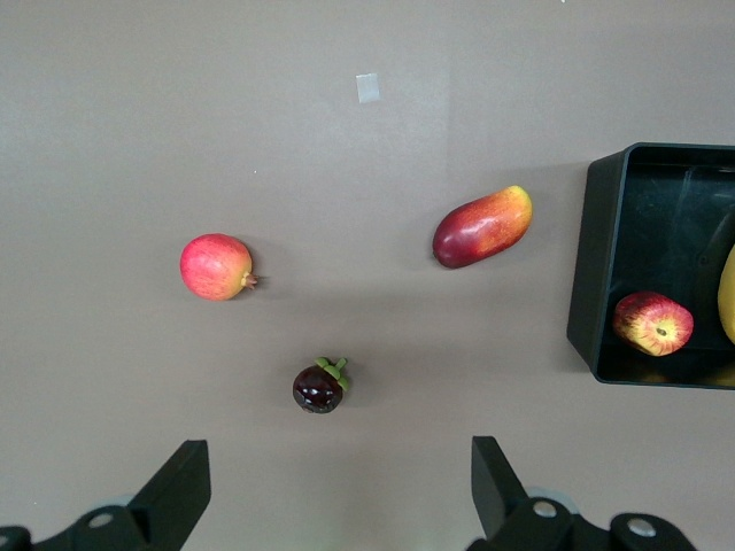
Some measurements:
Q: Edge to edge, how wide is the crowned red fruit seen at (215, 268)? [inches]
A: Just about 3.1 in.
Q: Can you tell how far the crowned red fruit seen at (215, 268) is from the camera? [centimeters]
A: I'd say 48.1 cm.
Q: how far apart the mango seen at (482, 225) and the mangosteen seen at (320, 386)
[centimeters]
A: Just about 25.7 cm.
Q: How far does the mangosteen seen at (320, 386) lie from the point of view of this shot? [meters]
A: The depth is 0.517 m.
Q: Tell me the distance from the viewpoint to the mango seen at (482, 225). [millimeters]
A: Roughly 469 mm from the viewpoint.
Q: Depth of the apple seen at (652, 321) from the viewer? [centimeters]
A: I'd estimate 48.0 cm.
